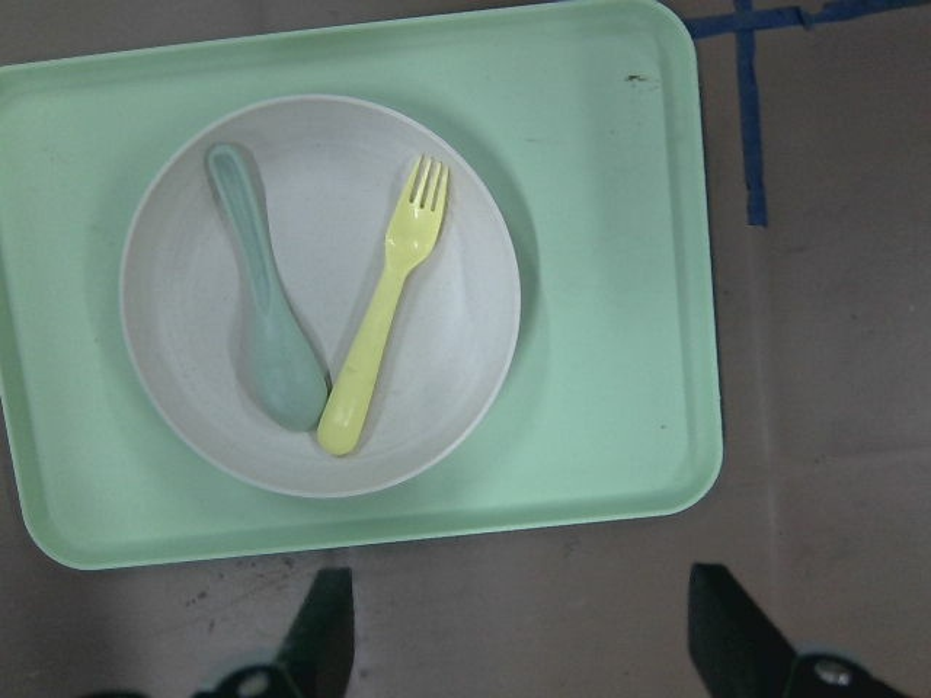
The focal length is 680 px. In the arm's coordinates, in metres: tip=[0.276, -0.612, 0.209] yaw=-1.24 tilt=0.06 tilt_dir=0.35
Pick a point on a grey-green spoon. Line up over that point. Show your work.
Grey-green spoon: pixel (285, 374)
Going straight down, the gripper lands at: (495, 439)
Error right in the image: about -0.108 m
Error up in the image: about 0.039 m
Image right, in the arm's axes = (cos(yaw), sin(yaw)) = (cos(-1.24), sin(-1.24)) = (0.325, -0.946)
Image up, in the arm's axes = (-sin(yaw), cos(yaw)) = (0.946, 0.325)
Move = error right * image right + error up * image up = -0.108 * (0.325, -0.946) + 0.039 * (0.946, 0.325) = (0.002, 0.115) m
Target = tip + move = (0.276, -0.612) + (0.002, 0.115) = (0.278, -0.497) m
Length of the move = sqrt(0.002^2 + 0.115^2) = 0.115 m
Lined up already (within 0.02 m)? 0.115 >= 0.02, so no
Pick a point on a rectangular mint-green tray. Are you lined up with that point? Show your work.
Rectangular mint-green tray: pixel (568, 101)
Going straight down, the gripper lands at: (495, 439)
Error right in the image: about 0.041 m
Error up in the image: about 0.175 m
Image right, in the arm's axes = (cos(yaw), sin(yaw)) = (cos(-1.24), sin(-1.24)) = (0.325, -0.946)
Image up, in the arm's axes = (-sin(yaw), cos(yaw)) = (0.946, 0.325)
Move = error right * image right + error up * image up = 0.041 * (0.325, -0.946) + 0.175 * (0.946, 0.325) = (0.179, 0.018) m
Target = tip + move = (0.276, -0.612) + (0.179, 0.018) = (0.455, -0.594) m
Length of the move = sqrt(0.179^2 + 0.018^2) = 0.180 m
Lined up (within 0.02 m)? 0.180 >= 0.02, so no
